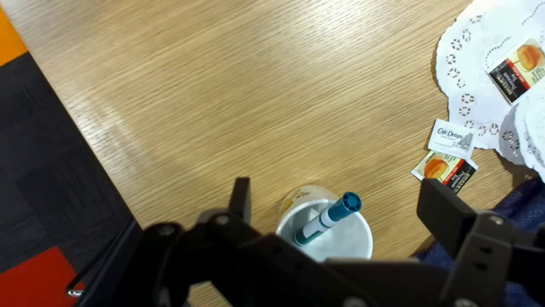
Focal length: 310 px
Query: I need to know which of the point at [221, 87] and the point at [57, 243] is farther from the camera.
Result: The point at [57, 243]
Query: Depth-wise, the point at [388, 184] or the point at [118, 207]: which comes first?
Result: The point at [388, 184]
Query: Let me know whether the point at [4, 25] is farther from the camera than 60 inches. (Y/N)
Result: N
Query: At what distance from the camera does the point at [404, 204] appear?
Result: About 15.2 inches
Query: Judging from the image, how far is the point at [221, 87] from the point at [4, 25]?
Result: About 40.5 inches
Query: Tell me the distance between the point at [404, 204] and the point at [57, 243].
Result: About 48.2 inches
Query: Say the depth of the point at [377, 231].
Result: About 15.4 inches
